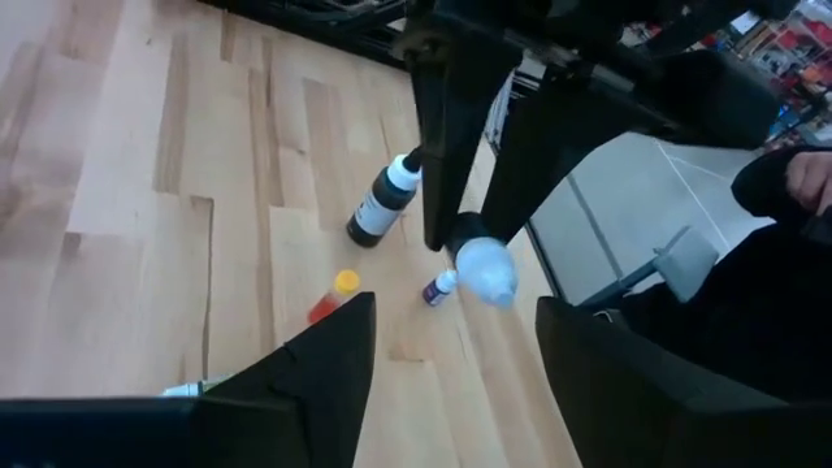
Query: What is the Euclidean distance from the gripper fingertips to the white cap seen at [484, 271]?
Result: About 1.7 cm.
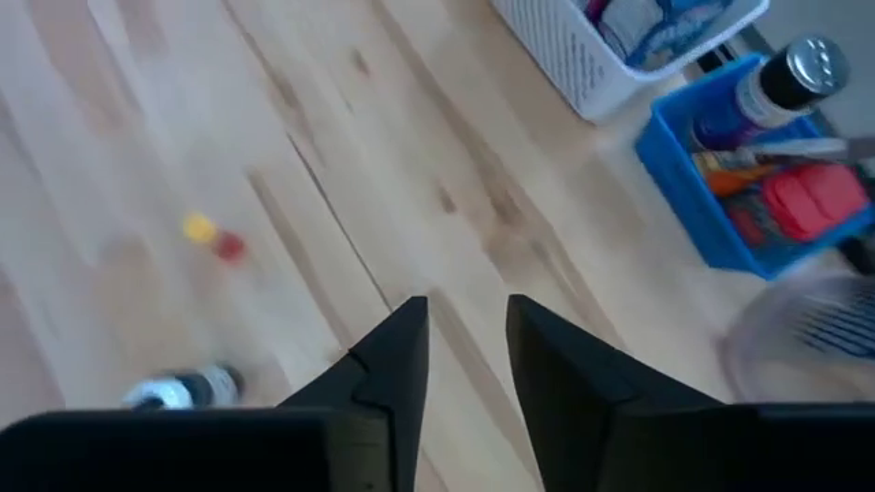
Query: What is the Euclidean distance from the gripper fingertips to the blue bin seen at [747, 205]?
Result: About 30.0 cm.
